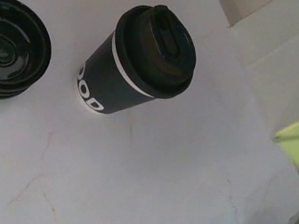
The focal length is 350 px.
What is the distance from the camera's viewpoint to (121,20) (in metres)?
0.317

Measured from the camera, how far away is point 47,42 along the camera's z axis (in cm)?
32.0

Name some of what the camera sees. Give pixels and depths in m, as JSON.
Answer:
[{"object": "coffee", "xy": [139, 63], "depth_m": 0.305}]

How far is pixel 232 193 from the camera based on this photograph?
508 millimetres

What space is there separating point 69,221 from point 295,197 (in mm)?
417

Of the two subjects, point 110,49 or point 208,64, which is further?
point 208,64

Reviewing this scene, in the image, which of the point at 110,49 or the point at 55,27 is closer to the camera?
the point at 110,49

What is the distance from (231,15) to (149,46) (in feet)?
1.491

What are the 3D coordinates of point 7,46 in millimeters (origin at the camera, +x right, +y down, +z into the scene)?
(-132, -61, 312)

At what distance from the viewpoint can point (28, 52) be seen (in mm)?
324

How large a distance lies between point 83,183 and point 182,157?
0.508 feet

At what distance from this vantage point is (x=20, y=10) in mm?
310

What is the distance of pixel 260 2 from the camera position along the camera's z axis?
0.669 metres

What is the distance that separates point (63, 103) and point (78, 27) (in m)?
0.102

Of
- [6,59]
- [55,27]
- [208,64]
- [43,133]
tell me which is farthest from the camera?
[208,64]

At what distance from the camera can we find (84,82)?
36.5 centimetres

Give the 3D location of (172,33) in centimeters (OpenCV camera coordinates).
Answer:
(2.0, -7.1, 32.2)

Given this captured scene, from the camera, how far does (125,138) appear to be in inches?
16.25
